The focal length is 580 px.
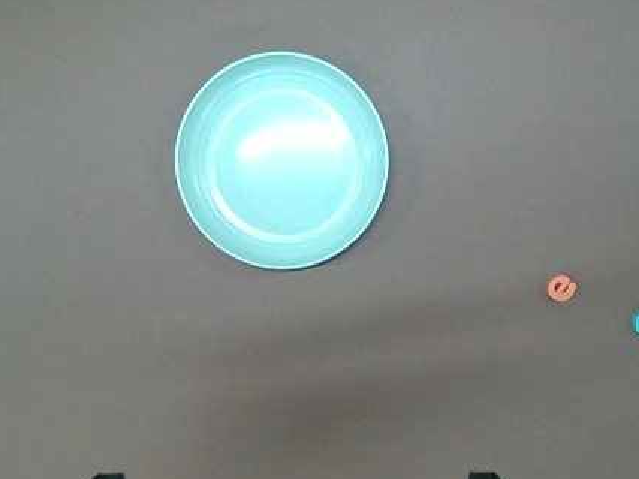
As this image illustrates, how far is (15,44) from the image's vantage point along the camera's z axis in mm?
561

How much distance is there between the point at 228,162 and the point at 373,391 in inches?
10.44

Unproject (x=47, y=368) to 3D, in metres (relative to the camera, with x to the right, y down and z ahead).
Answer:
(-0.275, 0.131, 0.585)

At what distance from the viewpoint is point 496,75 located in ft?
1.790

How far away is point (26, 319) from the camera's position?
22.91 inches

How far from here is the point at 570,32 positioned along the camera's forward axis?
0.540m

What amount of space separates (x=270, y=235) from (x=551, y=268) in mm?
275

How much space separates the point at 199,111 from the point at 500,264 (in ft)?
1.052

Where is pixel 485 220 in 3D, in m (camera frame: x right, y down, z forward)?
(0.160, -0.018, 0.556)

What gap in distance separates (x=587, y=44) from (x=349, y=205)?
268mm

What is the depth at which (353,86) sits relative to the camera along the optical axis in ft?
1.732

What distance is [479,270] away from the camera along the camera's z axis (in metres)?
0.560

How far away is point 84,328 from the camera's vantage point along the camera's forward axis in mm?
580

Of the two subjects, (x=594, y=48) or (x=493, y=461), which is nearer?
(x=594, y=48)

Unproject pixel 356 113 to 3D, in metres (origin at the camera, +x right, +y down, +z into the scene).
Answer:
(0.035, -0.116, 0.538)

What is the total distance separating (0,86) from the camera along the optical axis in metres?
0.565

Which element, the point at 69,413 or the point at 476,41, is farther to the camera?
the point at 69,413

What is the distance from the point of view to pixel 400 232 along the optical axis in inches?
22.07

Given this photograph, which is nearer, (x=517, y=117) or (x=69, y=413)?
(x=517, y=117)

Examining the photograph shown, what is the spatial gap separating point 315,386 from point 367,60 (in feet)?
1.049

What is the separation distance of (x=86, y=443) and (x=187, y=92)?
0.369 meters
